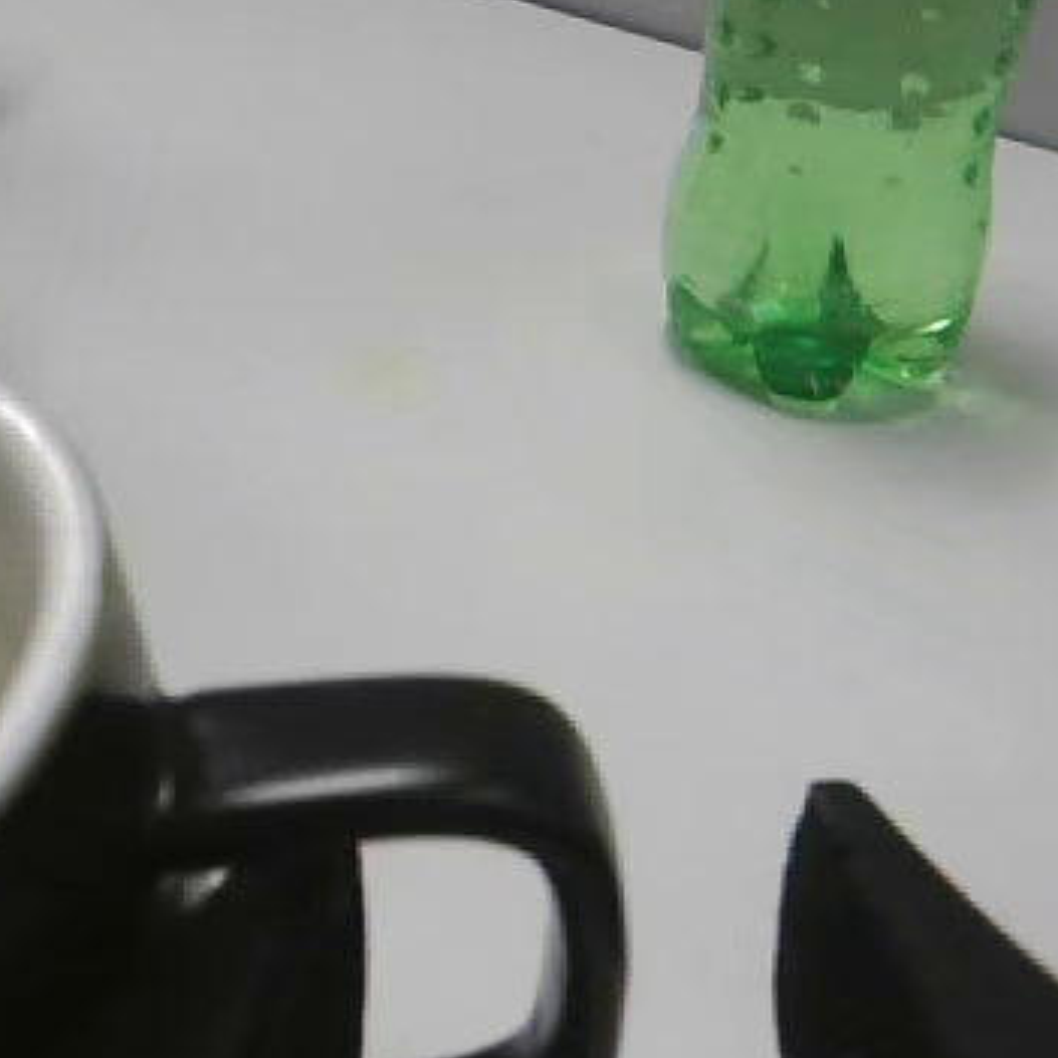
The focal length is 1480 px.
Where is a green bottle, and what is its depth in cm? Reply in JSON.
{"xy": [836, 176], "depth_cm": 25.1}
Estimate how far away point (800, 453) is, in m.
0.260
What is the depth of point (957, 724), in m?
0.207
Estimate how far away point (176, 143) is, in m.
0.352
